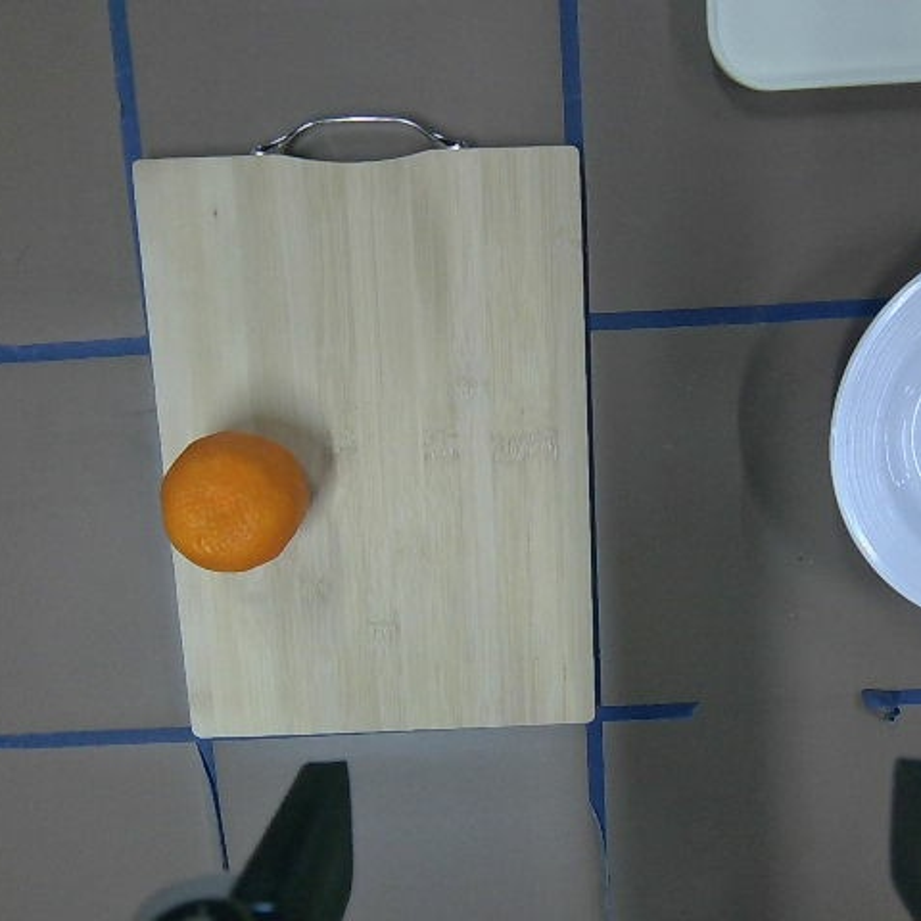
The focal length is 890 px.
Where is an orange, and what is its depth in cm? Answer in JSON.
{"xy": [235, 494], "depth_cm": 44.1}
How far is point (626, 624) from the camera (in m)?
0.539
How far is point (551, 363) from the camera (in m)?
0.503
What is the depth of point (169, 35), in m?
0.477
